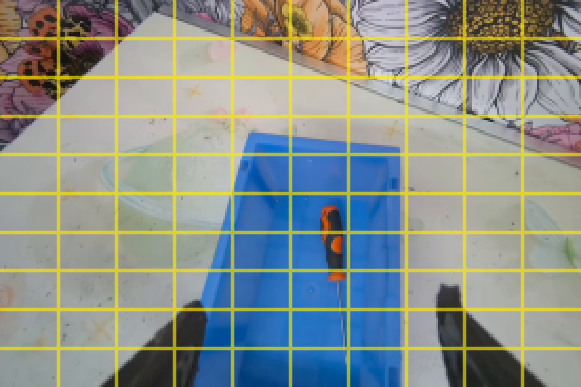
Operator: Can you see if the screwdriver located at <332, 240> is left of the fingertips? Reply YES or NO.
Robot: NO
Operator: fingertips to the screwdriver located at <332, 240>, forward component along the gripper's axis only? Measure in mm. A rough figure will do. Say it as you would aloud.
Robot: one hundred seventy-six millimetres
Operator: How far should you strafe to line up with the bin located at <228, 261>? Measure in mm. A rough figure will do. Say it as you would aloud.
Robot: seventy-six millimetres to the left
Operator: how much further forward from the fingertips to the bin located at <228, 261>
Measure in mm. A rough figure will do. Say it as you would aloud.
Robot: one hundred three millimetres
